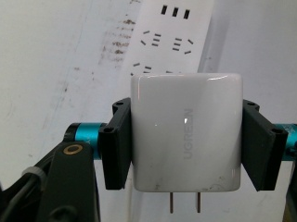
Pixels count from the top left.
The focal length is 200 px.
how far away is the UGREEN charger at pixel (185, 132) from the camera in this shot
Give it in millimeters. Number only.
73
Depth check: which is nearer the camera, the spot at (117, 27) or the spot at (270, 105)?
spot at (270, 105)
What's the distance to the spot at (203, 16) from the camera position? Give it in millimeters. Number only.
234
What's the depth to the spot at (210, 127)? Give it in millimeters. Number only.
72
